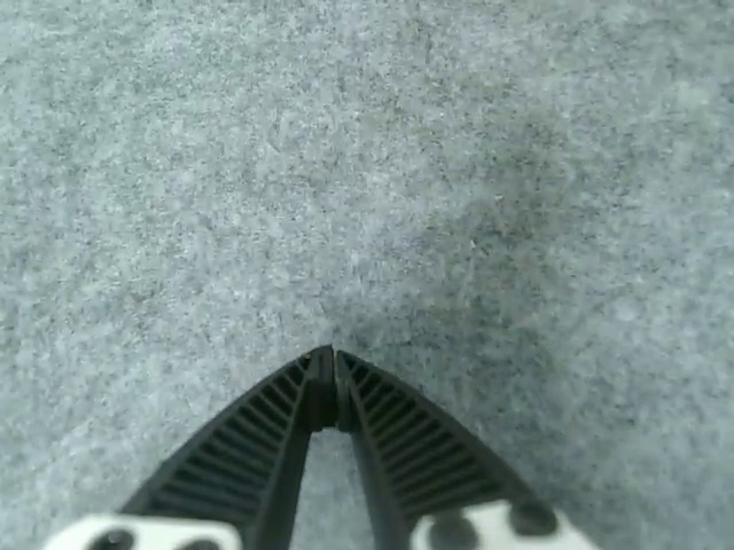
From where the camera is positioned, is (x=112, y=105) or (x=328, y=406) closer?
(x=328, y=406)

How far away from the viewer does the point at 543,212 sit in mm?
148

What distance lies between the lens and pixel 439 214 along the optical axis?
0.496 feet

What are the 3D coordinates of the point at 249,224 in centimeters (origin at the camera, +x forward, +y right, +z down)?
(15.4, -3.2, -1.4)

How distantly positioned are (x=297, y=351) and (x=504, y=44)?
11.3cm

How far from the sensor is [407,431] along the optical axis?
9.6 centimetres

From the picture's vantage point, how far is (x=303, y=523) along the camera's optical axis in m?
0.130

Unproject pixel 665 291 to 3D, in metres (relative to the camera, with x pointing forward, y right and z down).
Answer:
(0.139, 0.082, 0.006)

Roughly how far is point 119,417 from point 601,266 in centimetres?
13.7

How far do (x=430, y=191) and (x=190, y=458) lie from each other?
0.098 metres

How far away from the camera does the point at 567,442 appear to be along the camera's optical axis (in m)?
0.133

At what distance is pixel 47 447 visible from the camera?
0.142 m

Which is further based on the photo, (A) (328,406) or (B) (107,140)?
(B) (107,140)

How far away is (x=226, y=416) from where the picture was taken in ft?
0.332

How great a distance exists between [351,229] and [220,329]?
47 millimetres

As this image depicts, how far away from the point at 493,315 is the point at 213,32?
0.126 metres

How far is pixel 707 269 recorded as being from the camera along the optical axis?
0.140m

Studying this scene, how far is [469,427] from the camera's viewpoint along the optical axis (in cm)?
13.8

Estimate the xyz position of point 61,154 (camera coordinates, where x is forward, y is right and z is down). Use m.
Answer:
(0.163, -0.092, -0.036)
